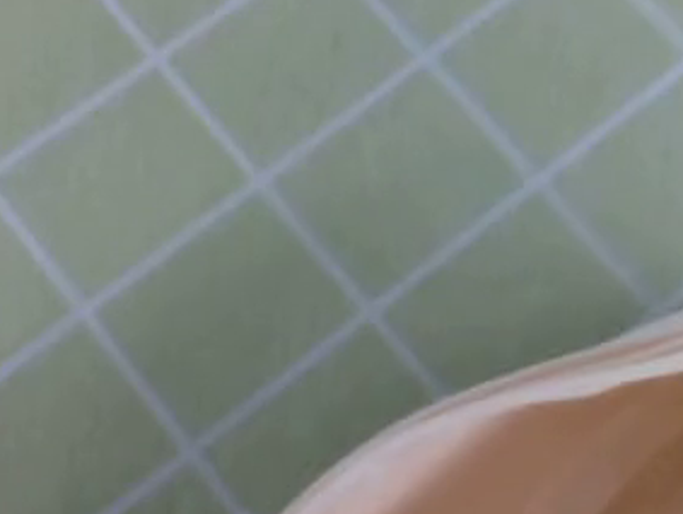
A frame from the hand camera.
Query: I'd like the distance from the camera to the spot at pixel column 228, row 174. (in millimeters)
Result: about 351mm
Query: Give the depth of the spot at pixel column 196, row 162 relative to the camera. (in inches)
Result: about 13.9in
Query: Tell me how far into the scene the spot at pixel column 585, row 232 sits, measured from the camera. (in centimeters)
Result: about 33.7cm
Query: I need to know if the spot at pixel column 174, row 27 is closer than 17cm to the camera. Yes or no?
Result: no
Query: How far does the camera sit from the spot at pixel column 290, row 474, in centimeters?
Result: about 32.4cm
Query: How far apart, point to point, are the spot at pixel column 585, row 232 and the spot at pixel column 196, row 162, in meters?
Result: about 0.094m
